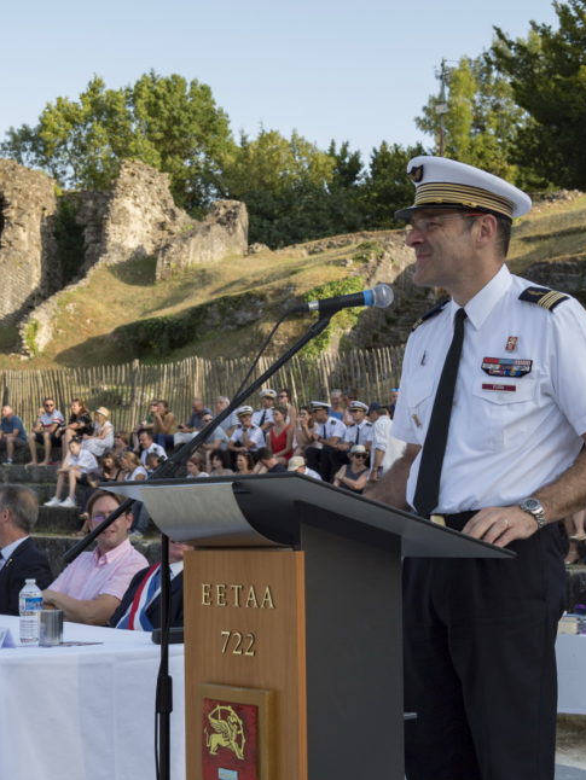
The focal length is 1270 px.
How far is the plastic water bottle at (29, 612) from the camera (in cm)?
403.1
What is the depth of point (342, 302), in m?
3.188
